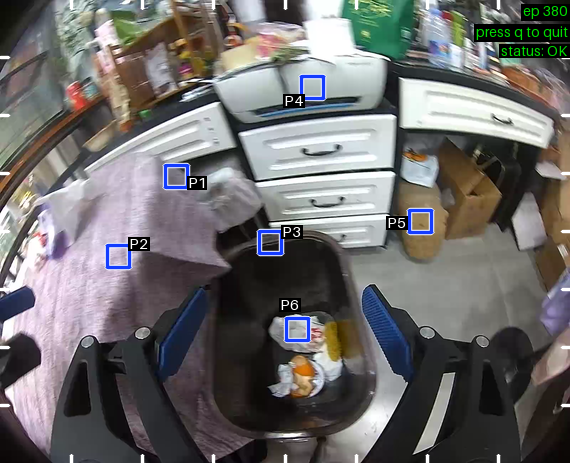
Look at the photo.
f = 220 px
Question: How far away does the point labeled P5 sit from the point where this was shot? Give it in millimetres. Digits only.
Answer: 710

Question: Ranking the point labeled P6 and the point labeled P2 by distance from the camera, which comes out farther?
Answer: point labeled P6

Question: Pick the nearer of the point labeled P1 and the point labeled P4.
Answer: point labeled P1

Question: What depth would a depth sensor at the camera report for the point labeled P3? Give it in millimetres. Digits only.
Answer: 363

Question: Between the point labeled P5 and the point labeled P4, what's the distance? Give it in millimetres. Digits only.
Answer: 604

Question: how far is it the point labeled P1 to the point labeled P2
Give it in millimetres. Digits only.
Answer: 199

